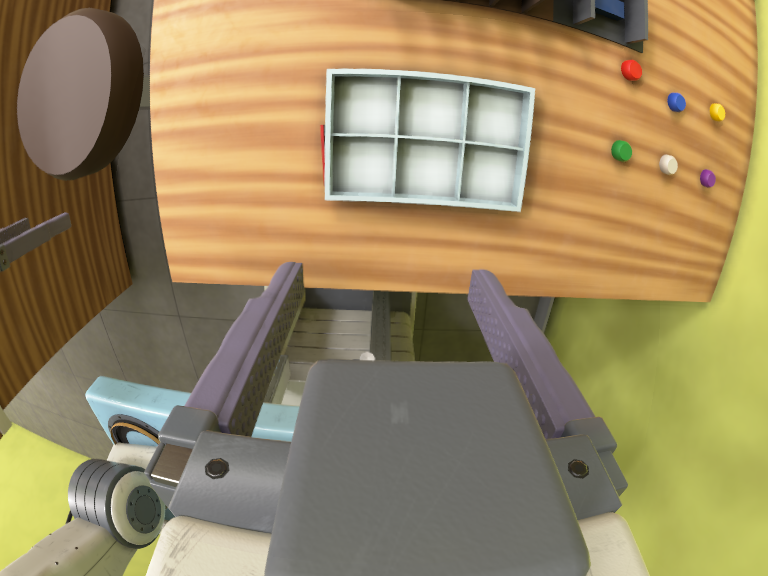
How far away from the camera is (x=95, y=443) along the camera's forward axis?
2179 millimetres

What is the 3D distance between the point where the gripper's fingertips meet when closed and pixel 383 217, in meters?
0.376

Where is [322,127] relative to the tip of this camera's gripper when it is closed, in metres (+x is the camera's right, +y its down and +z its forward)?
(-0.088, -0.221, 0.284)

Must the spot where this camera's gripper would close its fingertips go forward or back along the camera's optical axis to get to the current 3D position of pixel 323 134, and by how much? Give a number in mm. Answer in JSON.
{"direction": "forward", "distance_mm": 289}

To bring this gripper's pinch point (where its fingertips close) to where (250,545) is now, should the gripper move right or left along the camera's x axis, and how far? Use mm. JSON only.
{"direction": "left", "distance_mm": 21}

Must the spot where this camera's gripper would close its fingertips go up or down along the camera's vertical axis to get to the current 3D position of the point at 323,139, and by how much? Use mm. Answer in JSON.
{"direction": "up", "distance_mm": 206}

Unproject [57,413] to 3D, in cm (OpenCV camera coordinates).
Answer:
(-293.2, 112.7, 204.7)

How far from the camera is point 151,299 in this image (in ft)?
4.950

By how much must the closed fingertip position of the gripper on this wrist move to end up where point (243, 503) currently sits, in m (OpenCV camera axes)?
(-0.025, 0.038, -0.122)

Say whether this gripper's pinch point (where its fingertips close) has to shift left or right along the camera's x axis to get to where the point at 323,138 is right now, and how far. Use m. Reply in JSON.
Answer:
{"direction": "left", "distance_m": 0.087}

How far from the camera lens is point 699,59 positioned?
36.8 centimetres

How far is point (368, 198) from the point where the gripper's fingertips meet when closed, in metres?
0.340

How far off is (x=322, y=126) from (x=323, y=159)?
4.8 centimetres

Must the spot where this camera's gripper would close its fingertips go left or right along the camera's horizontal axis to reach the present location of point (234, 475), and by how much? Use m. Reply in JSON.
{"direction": "left", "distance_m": 0.028}

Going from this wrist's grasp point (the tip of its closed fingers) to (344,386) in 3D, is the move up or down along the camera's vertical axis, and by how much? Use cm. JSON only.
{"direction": "down", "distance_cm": 1.6}

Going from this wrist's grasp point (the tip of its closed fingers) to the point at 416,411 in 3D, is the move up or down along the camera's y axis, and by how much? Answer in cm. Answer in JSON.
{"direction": "down", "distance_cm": 1.8}

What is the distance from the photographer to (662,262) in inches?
21.99

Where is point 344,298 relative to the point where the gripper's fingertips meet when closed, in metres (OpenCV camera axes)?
(-0.143, 0.041, 1.083)
